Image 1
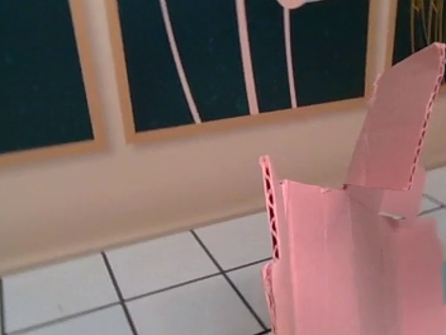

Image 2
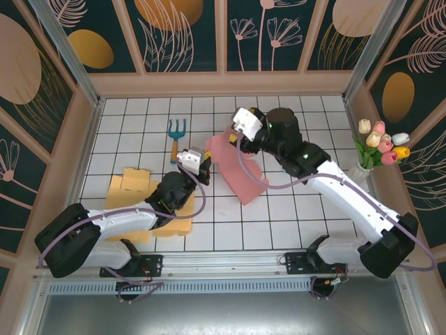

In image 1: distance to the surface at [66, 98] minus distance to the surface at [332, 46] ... -93 mm
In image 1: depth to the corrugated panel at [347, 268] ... 134 mm
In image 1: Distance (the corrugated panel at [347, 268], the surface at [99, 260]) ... 442 mm
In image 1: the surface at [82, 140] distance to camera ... 551 mm
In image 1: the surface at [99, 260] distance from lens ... 539 mm
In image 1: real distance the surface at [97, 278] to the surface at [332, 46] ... 387 mm
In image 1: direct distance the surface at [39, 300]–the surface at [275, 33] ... 379 mm
